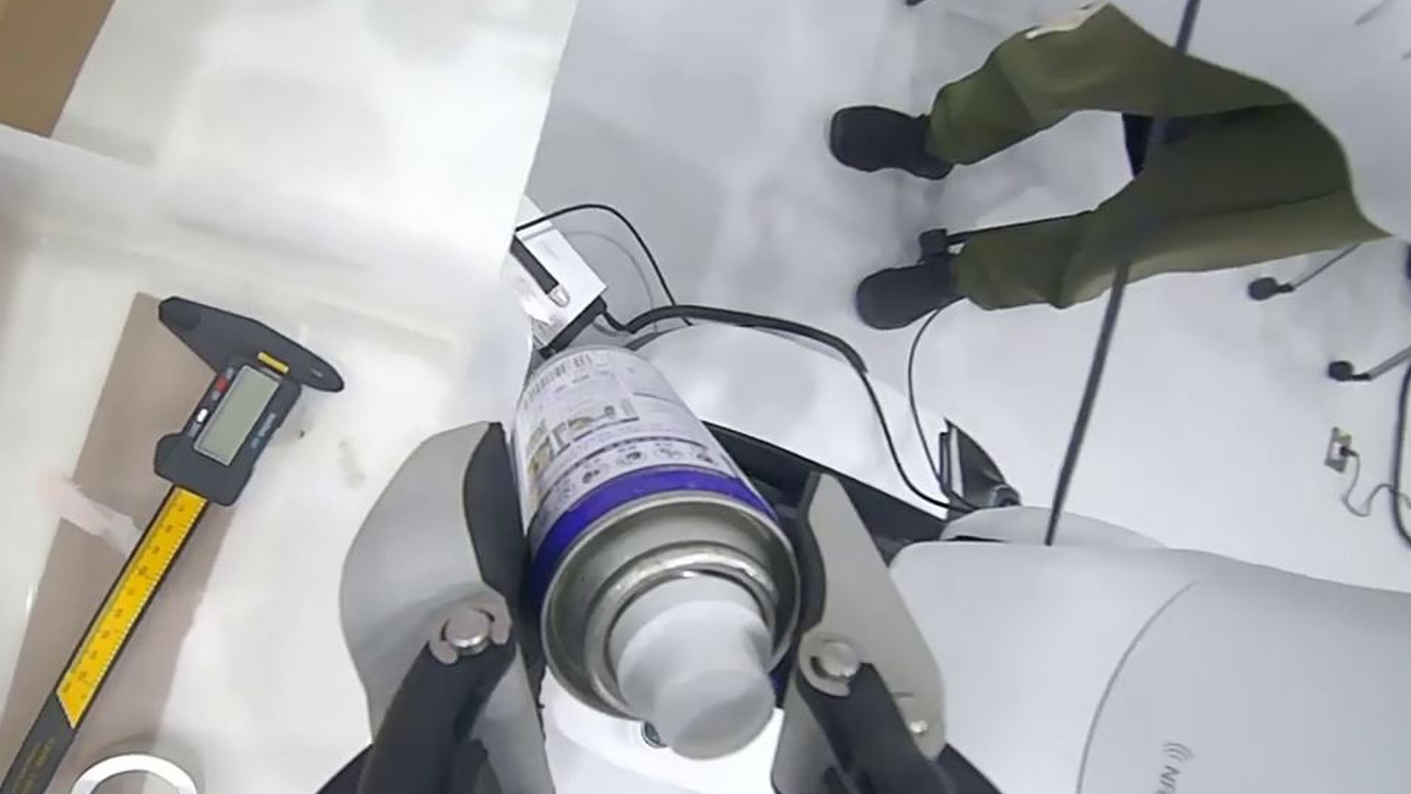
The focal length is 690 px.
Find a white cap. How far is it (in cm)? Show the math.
Pixel: (688, 650)
Endpoints: (671, 580), (719, 755)
Size in pixels = √((719 - 671)² + (755 - 580)²) = 181 px
Actual size ≈ 2.7 cm
Depth = focal length × actual size / size in pixels = 690 × 2.7 / 181 = 10.3 cm
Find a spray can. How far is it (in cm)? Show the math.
Pixel: (662, 561)
Endpoints: (530, 566), (786, 537)
Size in pixels = √((786 - 530)² + (566 - 537)²) = 258 px
Actual size ≈ 4.3 cm
Depth = focal length × actual size / size in pixels = 690 × 4.3 / 258 = 11.5 cm
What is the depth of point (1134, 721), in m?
0.323
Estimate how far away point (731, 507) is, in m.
0.111
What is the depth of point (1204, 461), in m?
1.730
